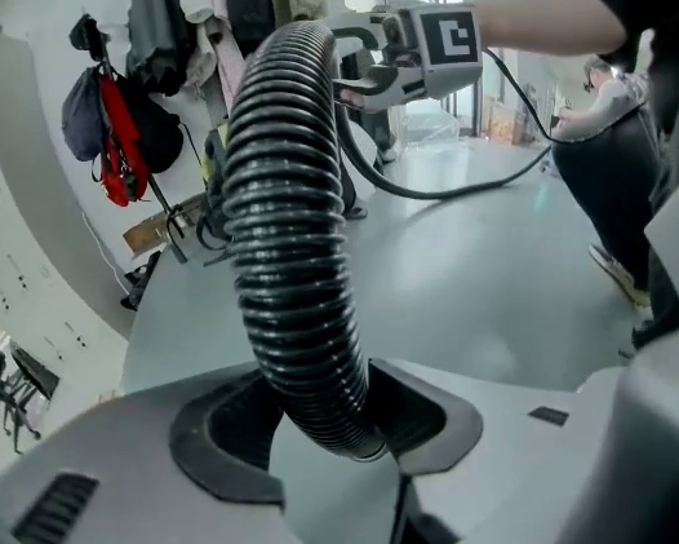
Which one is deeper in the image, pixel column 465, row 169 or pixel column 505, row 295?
Pixel column 465, row 169 is the more distant one.

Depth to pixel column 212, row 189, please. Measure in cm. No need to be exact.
Somewhere near 53 cm.

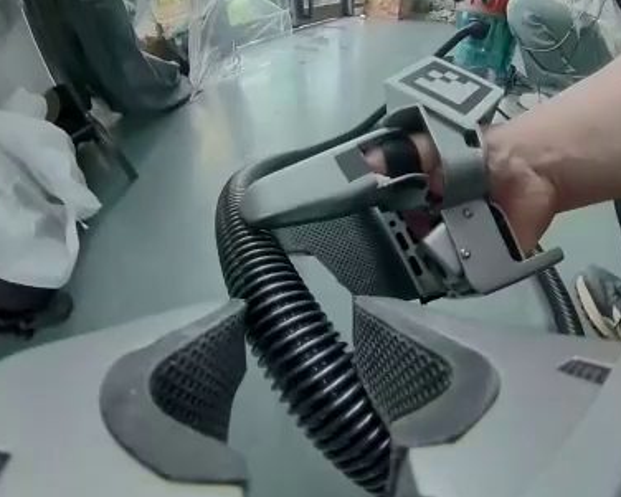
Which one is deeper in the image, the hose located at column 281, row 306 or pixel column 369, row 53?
Pixel column 369, row 53 is the more distant one.

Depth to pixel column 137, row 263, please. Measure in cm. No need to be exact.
Somewhere near 49 cm.

